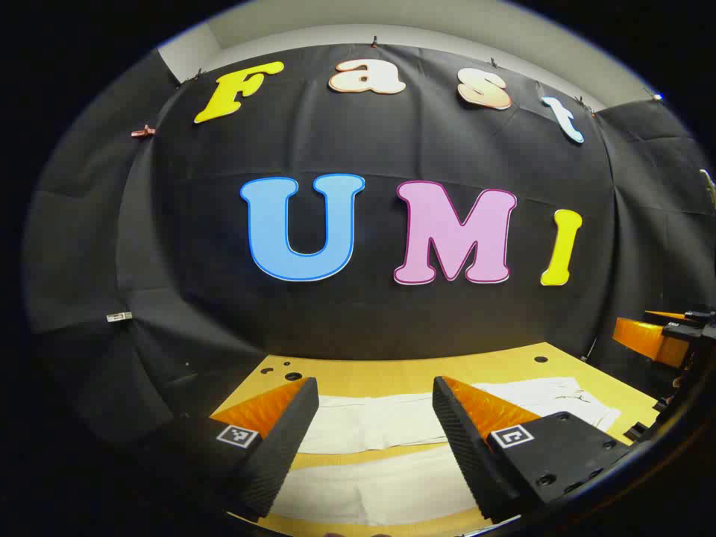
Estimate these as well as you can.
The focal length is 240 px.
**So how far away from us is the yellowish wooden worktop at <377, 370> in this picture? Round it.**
About 0.70 m from the camera.

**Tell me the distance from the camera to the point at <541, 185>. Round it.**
I'd estimate 0.55 m.

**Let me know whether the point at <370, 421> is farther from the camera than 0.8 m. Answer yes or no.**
no

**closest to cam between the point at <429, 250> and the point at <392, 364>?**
Pretty sure it's the point at <429, 250>.

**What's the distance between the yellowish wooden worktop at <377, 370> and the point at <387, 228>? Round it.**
Straight line: 0.50 m.

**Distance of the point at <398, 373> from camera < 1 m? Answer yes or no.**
yes

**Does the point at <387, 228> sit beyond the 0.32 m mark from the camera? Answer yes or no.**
yes

